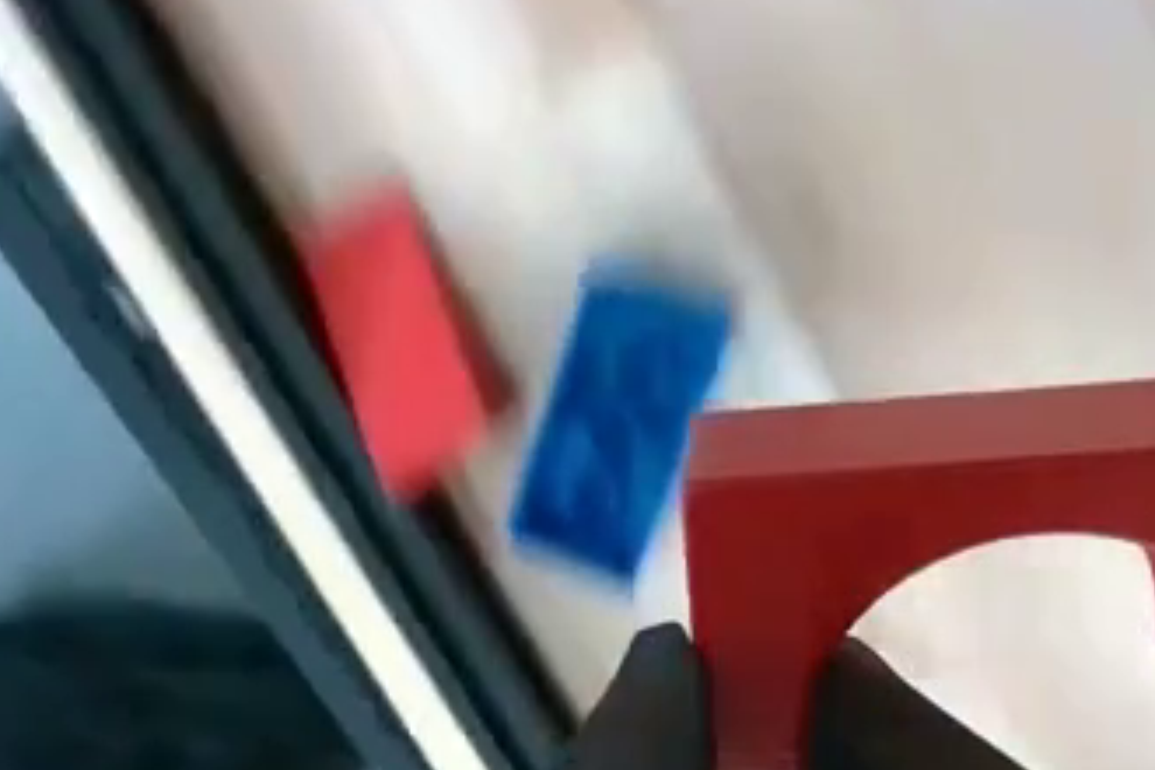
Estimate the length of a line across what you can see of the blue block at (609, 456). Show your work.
True size ≈ 6.2 cm
Opposite edges: (576, 561), (664, 287)
Apparent size = √((664 − 576)² + (561 − 287)²) = 288 px
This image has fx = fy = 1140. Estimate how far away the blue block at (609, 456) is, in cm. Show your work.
Distance from the camera = focal length × true size ÷ apparent size = 1140 × 6.2 ÷ 288 = 24.5 cm
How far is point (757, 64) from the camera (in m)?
0.23
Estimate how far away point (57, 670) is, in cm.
116.9
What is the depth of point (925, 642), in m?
0.26
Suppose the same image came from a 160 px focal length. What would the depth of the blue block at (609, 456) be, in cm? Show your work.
Distance from the camera = focal length × true size ÷ apparent size = 160 × 6.2 ÷ 288 = 3.4 cm
